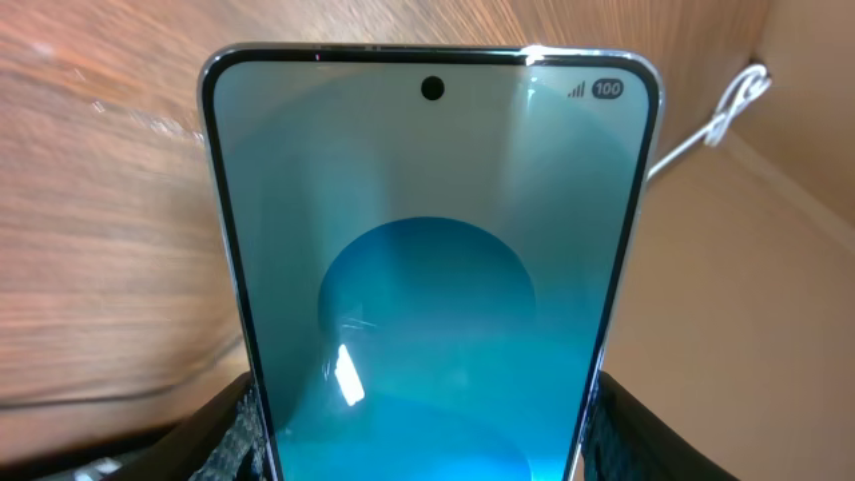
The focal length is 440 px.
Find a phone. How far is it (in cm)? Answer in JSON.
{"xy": [429, 169], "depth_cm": 6.7}
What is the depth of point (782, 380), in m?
0.69
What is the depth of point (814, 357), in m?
0.68
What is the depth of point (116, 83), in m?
0.17
